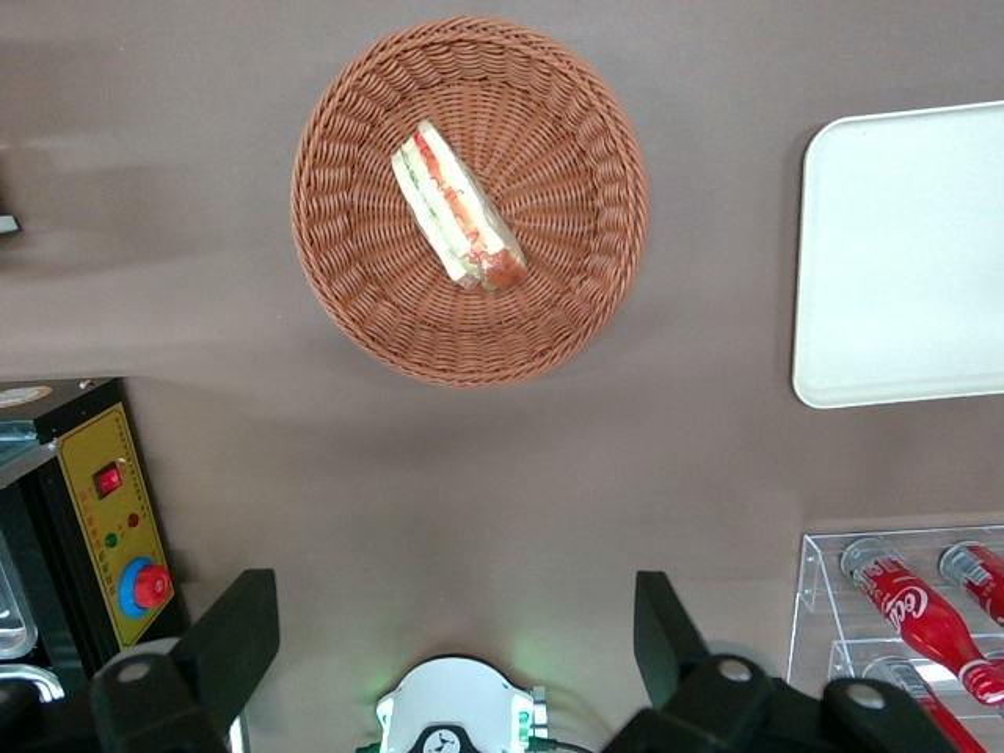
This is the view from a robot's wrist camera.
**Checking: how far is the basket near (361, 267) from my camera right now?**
55 cm

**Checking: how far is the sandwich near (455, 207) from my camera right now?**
45 cm

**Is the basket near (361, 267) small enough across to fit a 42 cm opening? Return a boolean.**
true

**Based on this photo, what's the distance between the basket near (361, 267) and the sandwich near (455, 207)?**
14 cm

